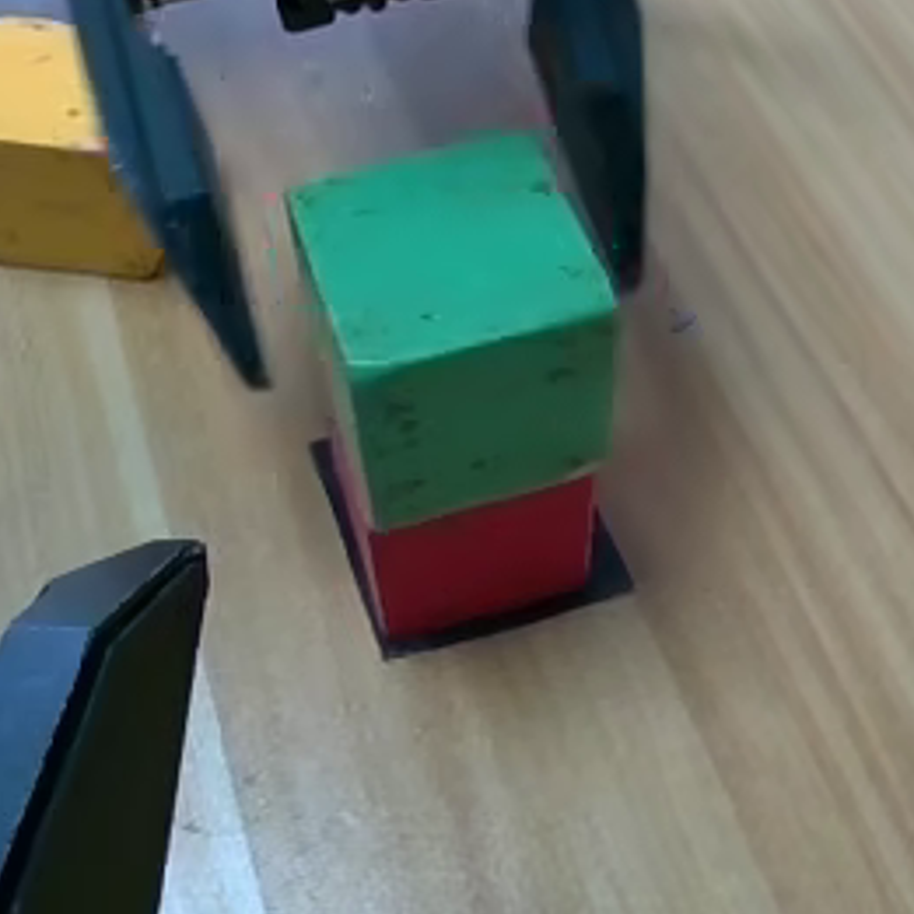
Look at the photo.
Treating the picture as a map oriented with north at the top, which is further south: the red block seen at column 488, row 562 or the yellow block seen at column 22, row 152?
The red block.
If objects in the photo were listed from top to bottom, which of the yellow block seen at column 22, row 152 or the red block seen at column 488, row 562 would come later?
The red block.
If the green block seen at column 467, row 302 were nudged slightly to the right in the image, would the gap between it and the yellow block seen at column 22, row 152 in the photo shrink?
No.
